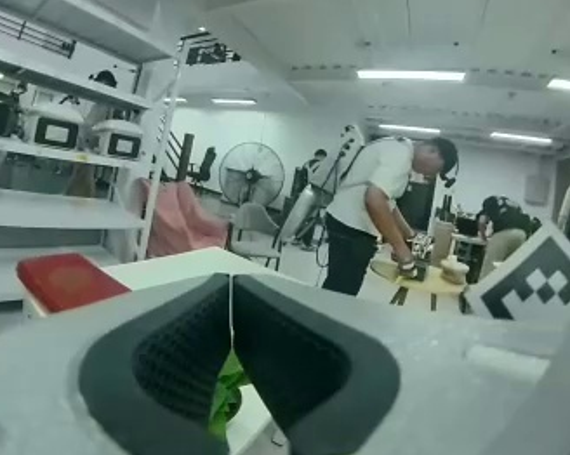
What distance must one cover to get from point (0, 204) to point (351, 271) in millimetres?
2098

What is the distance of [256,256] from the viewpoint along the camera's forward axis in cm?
227.6

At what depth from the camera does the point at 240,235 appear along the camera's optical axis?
3124 millimetres

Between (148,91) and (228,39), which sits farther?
(228,39)

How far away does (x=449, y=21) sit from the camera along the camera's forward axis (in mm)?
1879

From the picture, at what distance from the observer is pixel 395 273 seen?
5.139 ft

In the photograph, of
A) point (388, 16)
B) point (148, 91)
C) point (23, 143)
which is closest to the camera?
point (23, 143)

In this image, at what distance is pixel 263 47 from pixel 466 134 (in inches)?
162.71

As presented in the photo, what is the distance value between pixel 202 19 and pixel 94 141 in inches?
72.64

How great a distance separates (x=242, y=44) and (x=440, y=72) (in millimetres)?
2303

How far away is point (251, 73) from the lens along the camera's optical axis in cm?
420.5

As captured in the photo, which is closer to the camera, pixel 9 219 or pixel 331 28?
pixel 9 219

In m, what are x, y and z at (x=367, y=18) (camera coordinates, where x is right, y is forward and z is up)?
(0.949, 2.087, 2.009)

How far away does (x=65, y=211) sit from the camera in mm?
1330

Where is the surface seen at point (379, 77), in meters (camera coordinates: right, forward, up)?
(1.155, 2.640, 1.624)

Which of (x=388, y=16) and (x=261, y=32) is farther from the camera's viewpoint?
(x=261, y=32)

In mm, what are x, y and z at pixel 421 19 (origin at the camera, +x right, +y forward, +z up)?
(1457, 1956, 1871)

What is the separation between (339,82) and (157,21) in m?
2.82

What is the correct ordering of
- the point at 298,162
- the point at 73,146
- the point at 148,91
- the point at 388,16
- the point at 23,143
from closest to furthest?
the point at 23,143, the point at 73,146, the point at 148,91, the point at 388,16, the point at 298,162

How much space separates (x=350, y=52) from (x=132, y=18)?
2672 millimetres

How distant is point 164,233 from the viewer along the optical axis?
1929mm

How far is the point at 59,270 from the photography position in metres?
0.50

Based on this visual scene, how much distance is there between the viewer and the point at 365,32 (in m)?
2.35
